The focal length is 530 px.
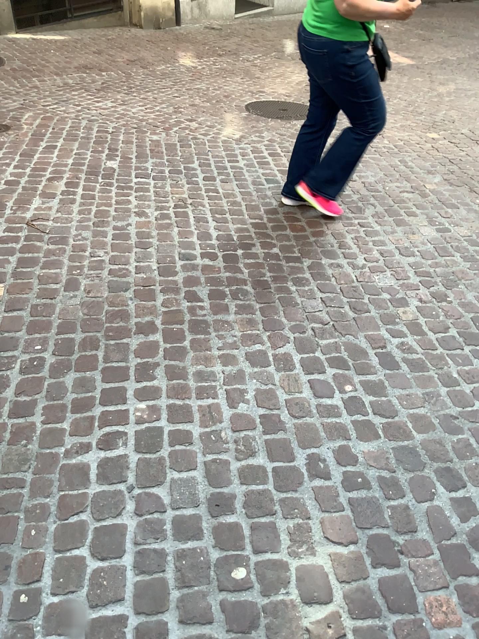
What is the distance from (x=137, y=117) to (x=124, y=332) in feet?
9.27

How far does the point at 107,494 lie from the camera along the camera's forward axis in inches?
62.0

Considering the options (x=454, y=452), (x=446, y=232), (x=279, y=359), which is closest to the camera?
(x=454, y=452)

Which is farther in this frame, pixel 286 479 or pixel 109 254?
pixel 109 254

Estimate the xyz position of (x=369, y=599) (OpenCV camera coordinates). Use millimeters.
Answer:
(336, 734, 1384)

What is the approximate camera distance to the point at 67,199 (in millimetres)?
2963

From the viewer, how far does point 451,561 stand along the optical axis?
1488mm

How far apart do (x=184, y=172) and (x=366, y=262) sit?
1.40 m

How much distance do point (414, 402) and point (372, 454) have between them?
0.33 meters

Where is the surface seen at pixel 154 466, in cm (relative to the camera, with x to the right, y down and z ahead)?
(-27, 47, 166)

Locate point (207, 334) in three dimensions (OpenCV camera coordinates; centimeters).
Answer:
(-14, 7, 216)

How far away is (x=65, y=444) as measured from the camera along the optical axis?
5.60ft

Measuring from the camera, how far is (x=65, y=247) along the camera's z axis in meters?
2.57

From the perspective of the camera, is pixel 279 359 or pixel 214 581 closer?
pixel 214 581

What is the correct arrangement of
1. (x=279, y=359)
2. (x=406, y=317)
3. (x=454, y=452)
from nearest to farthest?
(x=454, y=452)
(x=279, y=359)
(x=406, y=317)

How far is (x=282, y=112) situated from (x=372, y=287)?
9.44 feet

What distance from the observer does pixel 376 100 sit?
2.64 meters

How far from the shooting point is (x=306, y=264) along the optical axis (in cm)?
265

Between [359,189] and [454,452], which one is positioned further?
[359,189]

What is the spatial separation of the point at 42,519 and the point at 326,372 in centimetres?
111

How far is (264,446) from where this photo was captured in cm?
175

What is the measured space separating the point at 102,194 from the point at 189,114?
1.85m

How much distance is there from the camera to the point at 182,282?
2.44 m
